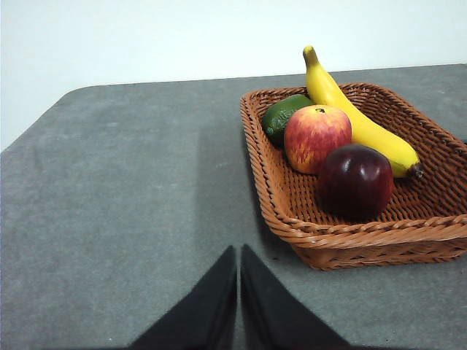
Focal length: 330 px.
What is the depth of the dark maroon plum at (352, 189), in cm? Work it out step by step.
Real span ~ 6.2 cm
Endpoints: (344, 216), (367, 146)
Apparent span = sqrt((367 - 344)**2 + (216 - 146)**2) = 74 px
Distance = focal length * real span / apparent span = 330 * 6.2 / 74 = 27.6 cm
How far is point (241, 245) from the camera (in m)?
0.289
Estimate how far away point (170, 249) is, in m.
0.287
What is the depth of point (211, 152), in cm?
43.2
